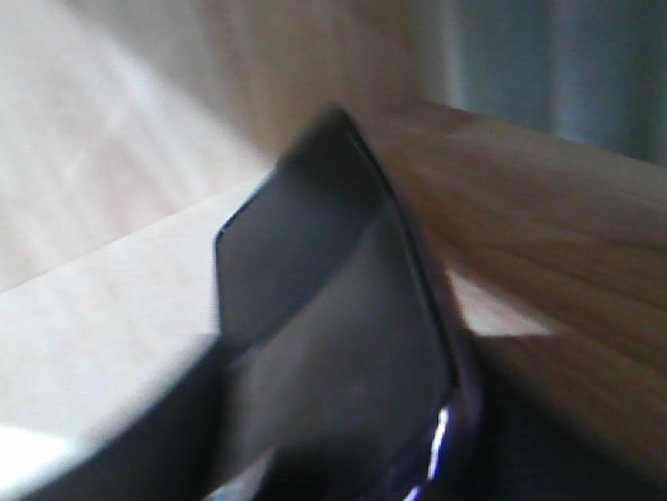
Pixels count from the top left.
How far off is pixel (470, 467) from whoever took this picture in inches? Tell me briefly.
The depth is 4.1 inches.
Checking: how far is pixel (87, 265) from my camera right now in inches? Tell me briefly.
I'd estimate 10.6 inches.
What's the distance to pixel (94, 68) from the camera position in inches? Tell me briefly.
Depth: 9.3 inches.
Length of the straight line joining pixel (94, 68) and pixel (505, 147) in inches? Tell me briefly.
7.2 inches
